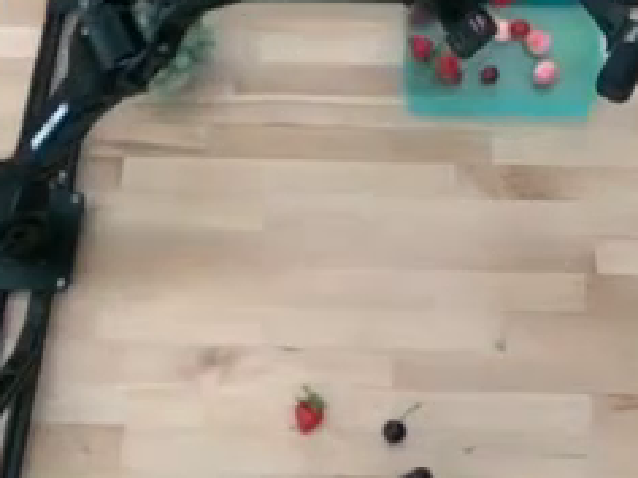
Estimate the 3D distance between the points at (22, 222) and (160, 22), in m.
0.315
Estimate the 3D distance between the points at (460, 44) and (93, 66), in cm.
38.9
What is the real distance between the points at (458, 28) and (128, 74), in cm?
36.5
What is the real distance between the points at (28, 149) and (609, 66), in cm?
58.5
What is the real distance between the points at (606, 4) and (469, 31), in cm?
23.2
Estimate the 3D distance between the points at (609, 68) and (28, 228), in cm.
63.2
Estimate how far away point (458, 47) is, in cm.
95.4
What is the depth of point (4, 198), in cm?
91.0
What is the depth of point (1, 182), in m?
0.915
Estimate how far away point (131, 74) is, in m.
0.783
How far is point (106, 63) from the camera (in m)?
0.774
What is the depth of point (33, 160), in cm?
87.9
